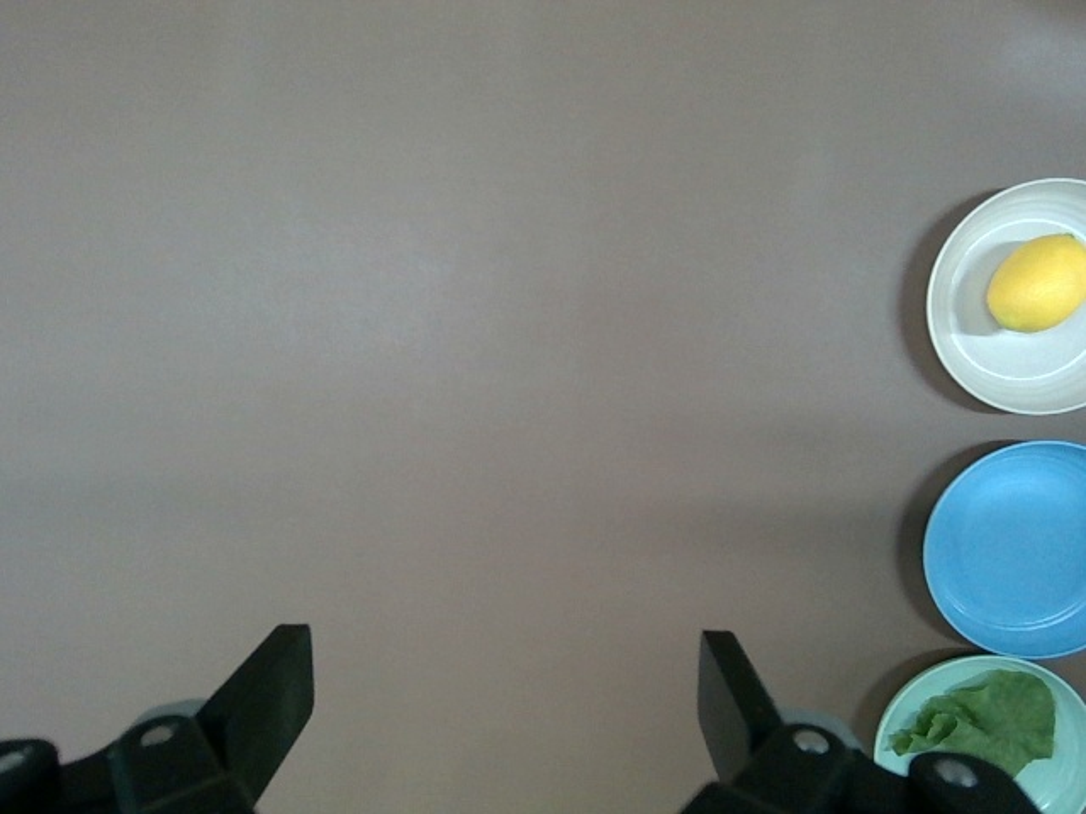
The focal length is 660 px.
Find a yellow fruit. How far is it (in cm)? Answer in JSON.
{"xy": [1039, 287], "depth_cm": 50.6}
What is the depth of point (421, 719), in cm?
63.8
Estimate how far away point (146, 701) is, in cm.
65.1
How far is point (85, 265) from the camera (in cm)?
61.1
